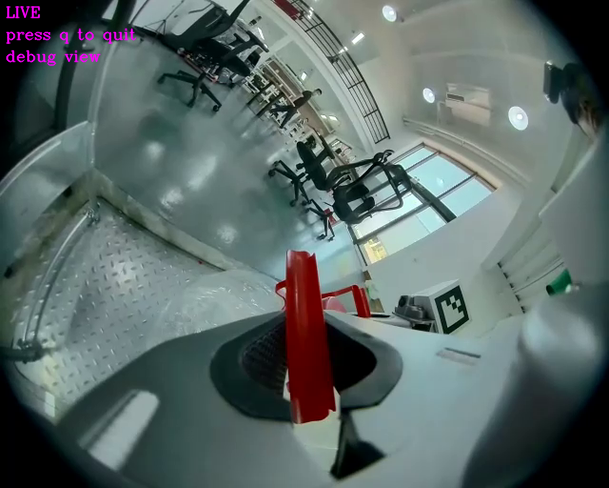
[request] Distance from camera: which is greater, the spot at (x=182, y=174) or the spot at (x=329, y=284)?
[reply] the spot at (x=329, y=284)
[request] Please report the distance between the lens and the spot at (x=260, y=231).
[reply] 2.7 feet
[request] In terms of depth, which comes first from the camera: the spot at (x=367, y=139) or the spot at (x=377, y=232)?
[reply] the spot at (x=377, y=232)
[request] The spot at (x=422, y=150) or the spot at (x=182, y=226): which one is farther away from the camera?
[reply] the spot at (x=422, y=150)
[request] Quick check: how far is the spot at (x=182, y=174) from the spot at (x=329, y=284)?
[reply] 4.3 feet
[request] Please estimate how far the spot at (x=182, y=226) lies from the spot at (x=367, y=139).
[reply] 22.2 feet
